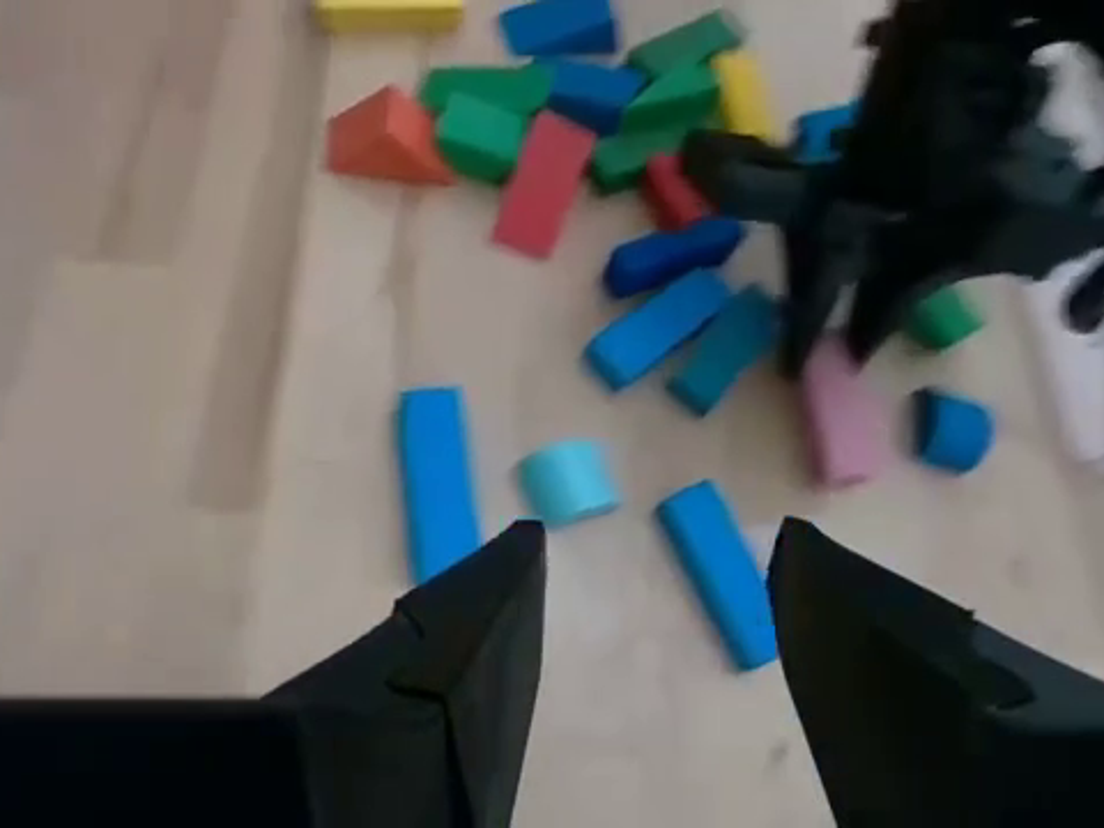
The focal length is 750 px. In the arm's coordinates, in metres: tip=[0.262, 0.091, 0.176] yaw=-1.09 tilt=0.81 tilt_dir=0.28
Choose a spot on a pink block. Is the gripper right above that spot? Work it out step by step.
Pink block: pixel (845, 417)
Spot straight below the gripper: (526, 674)
Gap right in the image ≈ 0.143 m
Gap up in the image ≈ 0.116 m
Image right, in the arm's axes = (cos(yaw), sin(yaw)) = (cos(-1.09), sin(-1.09)) = (0.462, -0.887)
Image up, in the arm's axes = (-sin(yaw), cos(yaw)) = (0.887, 0.462)
Move = gap right × image right + gap up × image up = 0.143 × (0.462, -0.887) + 0.116 × (0.887, 0.462) = (0.169, -0.073) m
Target = tip + move = (0.262, 0.091) + (0.169, -0.073) = (0.431, 0.018) m
Length of the move = √(0.169² + (-0.073)²) = 0.184 m
Lined up (within 0.02 m)? 0.184 ≥ 0.02, so no
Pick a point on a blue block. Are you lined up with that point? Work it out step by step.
Blue block: pixel (700, 527)
Spot straight below the gripper: (526, 674)
Gap right in the image ≈ 0.067 m
Gap up in the image ≈ 0.057 m
Image right, in the arm's axes = (cos(yaw), sin(yaw)) = (cos(-1.09), sin(-1.09)) = (0.462, -0.887)
Image up, in the arm's axes = (-sin(yaw), cos(yaw)) = (0.887, 0.462)
Move = gap right × image right + gap up × image up = 0.067 × (0.462, -0.887) + 0.057 × (0.887, 0.462) = (0.082, -0.033) m
Target = tip + move = (0.262, 0.091) + (0.082, -0.033) = (0.344, 0.058) m
Length of the move = √(0.082² + (-0.033)²) = 0.088 m
Lined up (within 0.02 m)? 0.088 ≥ 0.02, so no
